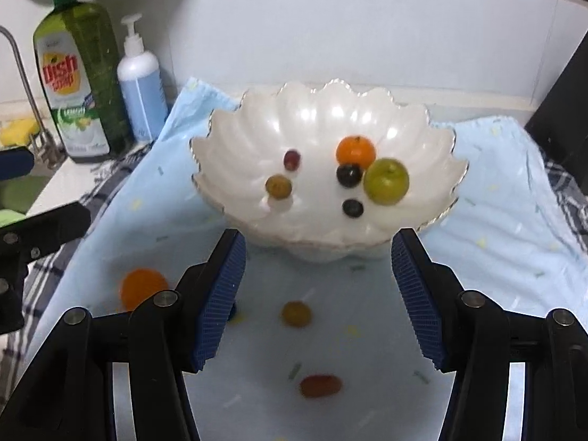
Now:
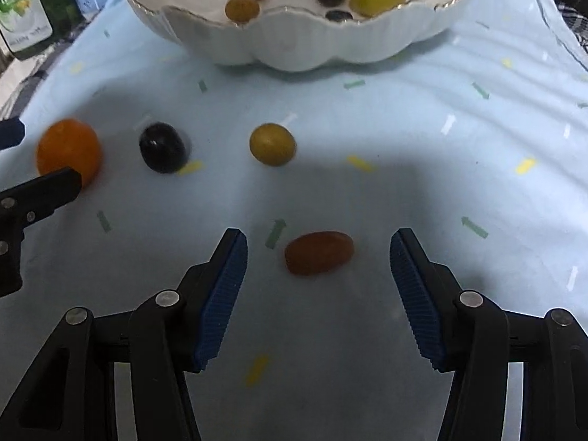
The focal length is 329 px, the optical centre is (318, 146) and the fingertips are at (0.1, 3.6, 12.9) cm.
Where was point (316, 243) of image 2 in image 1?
[321, 380]
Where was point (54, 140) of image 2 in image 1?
[136, 286]
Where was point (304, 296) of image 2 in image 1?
[310, 408]
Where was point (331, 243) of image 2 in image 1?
[331, 381]
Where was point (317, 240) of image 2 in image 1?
[322, 379]
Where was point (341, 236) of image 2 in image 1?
[338, 379]
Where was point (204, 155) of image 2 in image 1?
[245, 312]
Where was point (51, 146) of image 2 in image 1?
[134, 290]
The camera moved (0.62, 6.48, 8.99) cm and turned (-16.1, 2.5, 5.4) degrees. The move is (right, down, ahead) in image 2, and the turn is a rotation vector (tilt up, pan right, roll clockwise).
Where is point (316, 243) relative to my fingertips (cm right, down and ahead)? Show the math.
Same point in image 1: (321, 380)
Lens distortion: too large to triangulate
Depth ≈ 13.3 cm
Right of the camera ≈ -0.1 cm
Down from the camera ≈ 4.1 cm
From the fingertips = (right, down, depth) - fingertips = (-0.1, 4.1, 13.3) - (0.1, 3.6, 12.9) = (-0.2, 0.5, 0.4) cm
Would closing now pinch that exact spot? yes
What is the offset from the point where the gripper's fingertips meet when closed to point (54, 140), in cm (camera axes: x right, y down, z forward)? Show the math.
Same point in image 1: (136, 286)
Lens distortion: too large to triangulate
Depth ≈ 14.4 cm
Right of the camera ≈ -15.3 cm
Down from the camera ≈ -0.3 cm
From the fingertips = (right, down, depth) - fingertips = (-15.3, -0.3, 14.4) - (0.1, 3.6, 12.9) = (-15.4, -3.9, 1.5) cm
Would closing now pinch that exact spot? no
